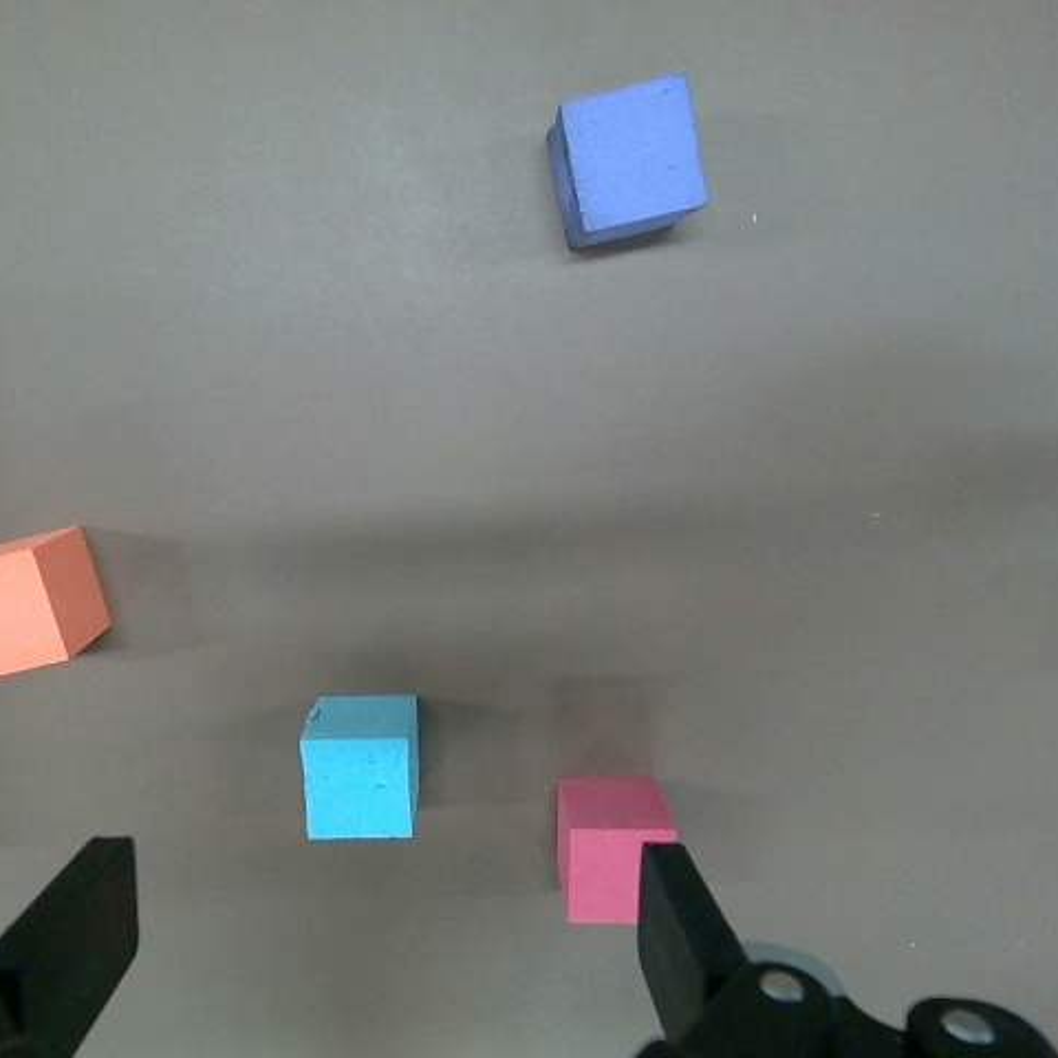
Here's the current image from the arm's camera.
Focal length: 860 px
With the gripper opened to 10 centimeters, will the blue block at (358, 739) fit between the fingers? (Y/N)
Y
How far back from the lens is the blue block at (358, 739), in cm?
45.2 centimeters
